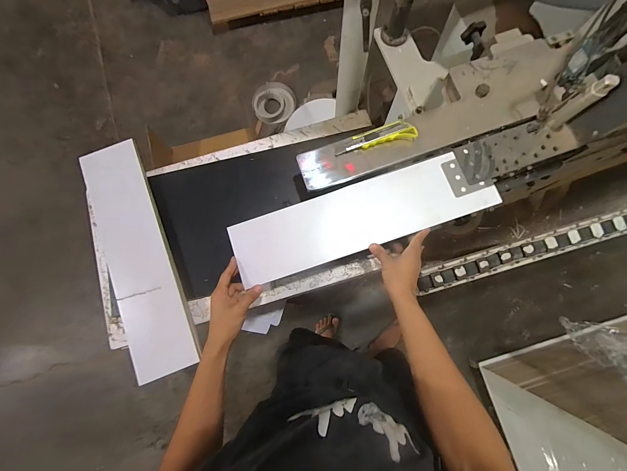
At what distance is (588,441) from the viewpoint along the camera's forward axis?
0.78 meters

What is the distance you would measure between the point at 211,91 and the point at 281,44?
51.0 centimetres

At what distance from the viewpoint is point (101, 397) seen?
4.785 feet

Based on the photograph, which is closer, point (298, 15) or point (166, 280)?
point (166, 280)

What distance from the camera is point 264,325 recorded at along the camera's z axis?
2.815 ft

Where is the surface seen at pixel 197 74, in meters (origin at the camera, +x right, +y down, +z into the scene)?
(-0.710, -0.984, 1.743)

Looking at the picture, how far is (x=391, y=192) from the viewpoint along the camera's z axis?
2.003ft

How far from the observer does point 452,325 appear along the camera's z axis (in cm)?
138.5

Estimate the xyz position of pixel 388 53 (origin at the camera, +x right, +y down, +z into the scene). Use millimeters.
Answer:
(271, -661, 1036)

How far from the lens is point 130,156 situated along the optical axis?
0.71 m

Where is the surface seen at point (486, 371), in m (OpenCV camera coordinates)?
(0.733, 0.574, 1.203)

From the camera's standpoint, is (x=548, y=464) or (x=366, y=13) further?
(x=548, y=464)

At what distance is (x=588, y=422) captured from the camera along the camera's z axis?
75.7 cm

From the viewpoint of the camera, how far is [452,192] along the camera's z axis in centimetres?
60.0

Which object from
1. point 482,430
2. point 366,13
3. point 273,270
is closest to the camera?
point 482,430

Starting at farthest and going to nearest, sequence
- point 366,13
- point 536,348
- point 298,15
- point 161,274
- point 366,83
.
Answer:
point 298,15
point 366,83
point 536,348
point 161,274
point 366,13

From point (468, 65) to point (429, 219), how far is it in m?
0.37

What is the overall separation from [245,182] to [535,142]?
0.63 m

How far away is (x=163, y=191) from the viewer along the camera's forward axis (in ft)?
2.36

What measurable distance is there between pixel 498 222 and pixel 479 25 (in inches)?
39.32

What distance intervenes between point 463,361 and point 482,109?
1180 mm

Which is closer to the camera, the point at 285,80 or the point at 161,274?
the point at 161,274

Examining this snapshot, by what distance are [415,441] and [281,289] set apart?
0.40 m
